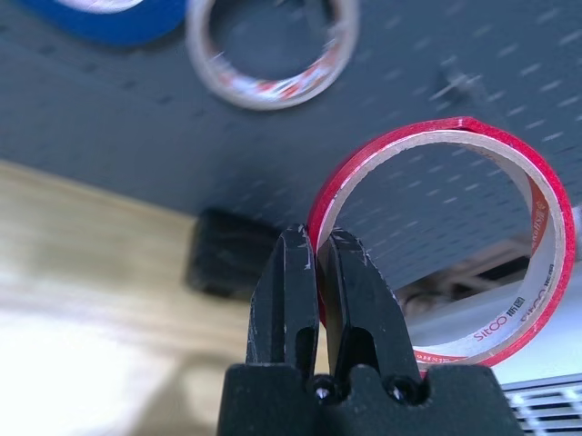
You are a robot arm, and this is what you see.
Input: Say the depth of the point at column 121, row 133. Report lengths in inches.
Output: 11.3
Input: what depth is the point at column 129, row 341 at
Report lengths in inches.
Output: 12.0
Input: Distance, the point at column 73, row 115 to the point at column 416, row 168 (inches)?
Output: 11.3
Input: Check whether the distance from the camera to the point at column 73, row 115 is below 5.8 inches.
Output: Nope.
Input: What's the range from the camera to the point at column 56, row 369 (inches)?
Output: 10.7
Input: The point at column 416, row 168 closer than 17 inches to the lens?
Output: Yep.
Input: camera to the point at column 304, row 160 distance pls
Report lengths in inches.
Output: 12.4
